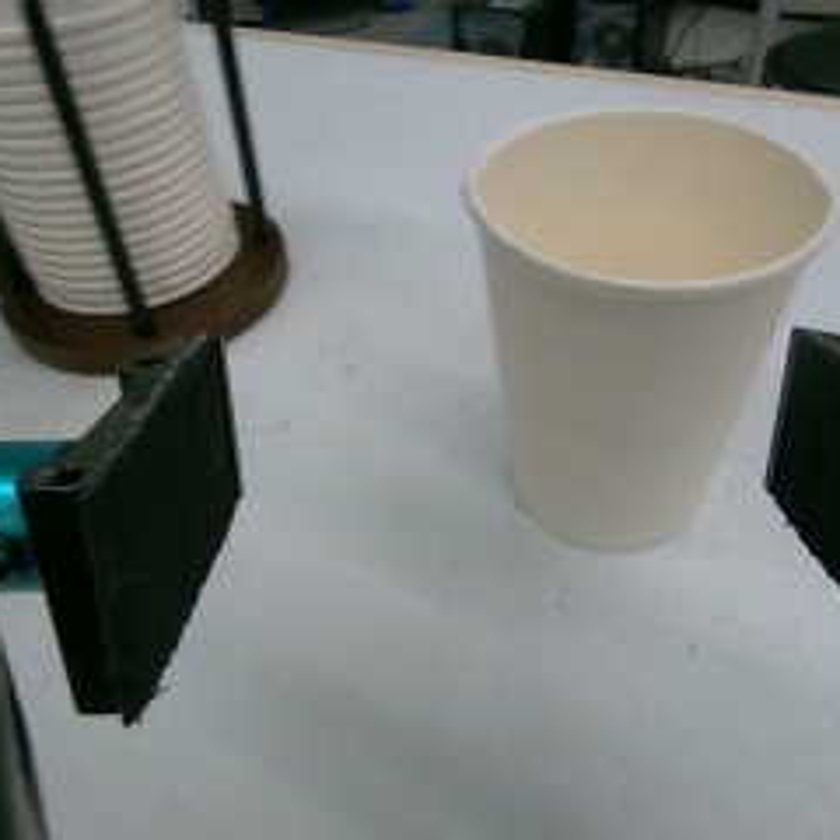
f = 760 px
Measure the cup at <649, 323> for me, longest side. Answer in mm. Answer in JSON. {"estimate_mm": 103}
Estimate the distance from the camera to the cup at <649, 323>. Answer in mm. Answer in JSON. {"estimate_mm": 140}
